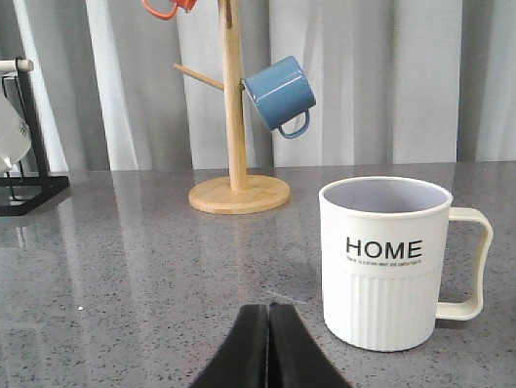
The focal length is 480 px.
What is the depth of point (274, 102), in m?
0.559
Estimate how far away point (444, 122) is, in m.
0.727
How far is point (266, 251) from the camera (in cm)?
47.0
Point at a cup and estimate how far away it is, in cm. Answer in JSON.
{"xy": [384, 224], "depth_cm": 27.8}
